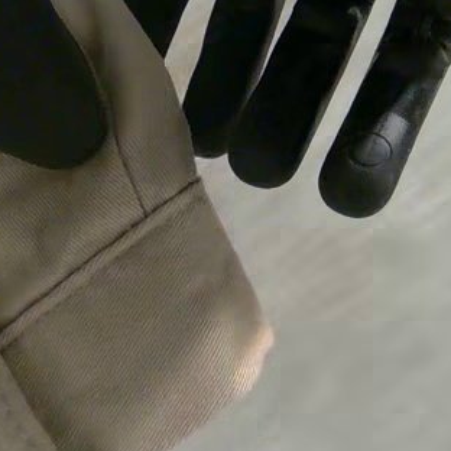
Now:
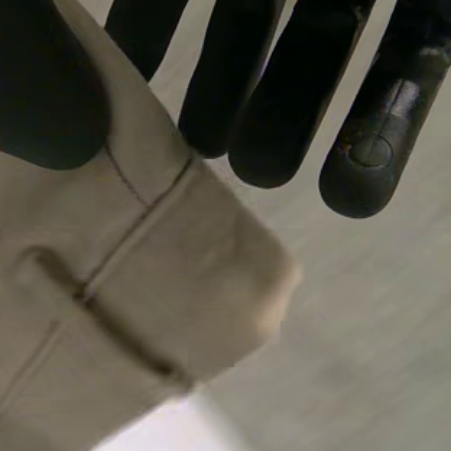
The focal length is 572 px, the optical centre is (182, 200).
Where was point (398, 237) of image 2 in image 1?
[232, 441]
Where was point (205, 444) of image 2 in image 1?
out of view
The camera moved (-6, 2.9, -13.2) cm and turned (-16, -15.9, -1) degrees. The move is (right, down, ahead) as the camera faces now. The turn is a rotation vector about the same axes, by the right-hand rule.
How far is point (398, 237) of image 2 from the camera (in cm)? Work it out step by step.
In image 1: (232, 441)
Lens distortion: small
Corrected for the turn = (232, 441) rotated by (16, 15.9, 1) degrees = (388, 279)
Disparity in y = 279 − 237 = 42 px
Pixels from centre = 279 − 200 = 79 px
Depth = (focal length × move down − pixels from centre × move ahead) / disparity = (572 × 2.9 − 79 × (-13.2)) / 42 = (1658.8 − (-1042.8)) / 42 = 2701.6 / 42 = 64.3 cm
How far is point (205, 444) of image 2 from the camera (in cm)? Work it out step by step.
In image 1: out of view, so can't triangulate
Estimated depth ≈ 66.9 cm
